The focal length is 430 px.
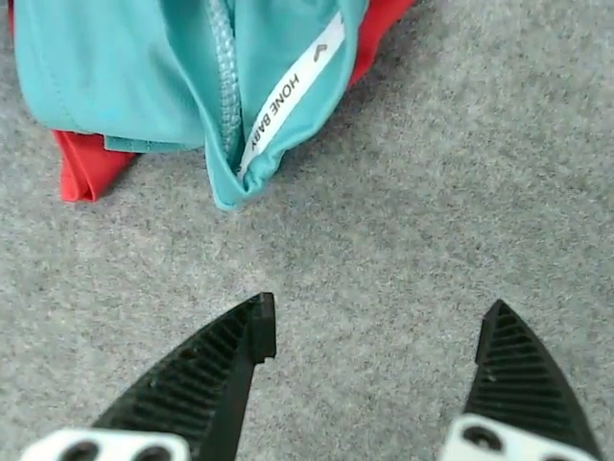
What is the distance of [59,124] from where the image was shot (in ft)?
0.602

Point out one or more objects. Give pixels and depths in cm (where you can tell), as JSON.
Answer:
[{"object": "red shirt", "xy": [81, 163], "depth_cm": 20.1}, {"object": "teal shirt", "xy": [125, 68]}]

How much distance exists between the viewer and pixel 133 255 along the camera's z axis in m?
0.215

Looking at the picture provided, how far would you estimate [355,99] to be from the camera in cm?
20.4

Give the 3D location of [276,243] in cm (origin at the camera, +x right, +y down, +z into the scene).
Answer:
(-1.5, 0.5, 21.3)

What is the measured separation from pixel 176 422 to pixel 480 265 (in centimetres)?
16.9

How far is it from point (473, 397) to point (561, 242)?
151mm

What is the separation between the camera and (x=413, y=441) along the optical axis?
0.722 ft

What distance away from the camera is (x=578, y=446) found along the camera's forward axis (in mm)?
71

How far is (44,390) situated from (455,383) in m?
0.210

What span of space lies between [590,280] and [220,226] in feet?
0.590

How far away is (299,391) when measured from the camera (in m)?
0.221

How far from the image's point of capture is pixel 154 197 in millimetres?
211

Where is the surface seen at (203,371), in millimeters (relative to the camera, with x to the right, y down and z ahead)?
(-23, 30, 96)

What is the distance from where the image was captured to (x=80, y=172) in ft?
0.683
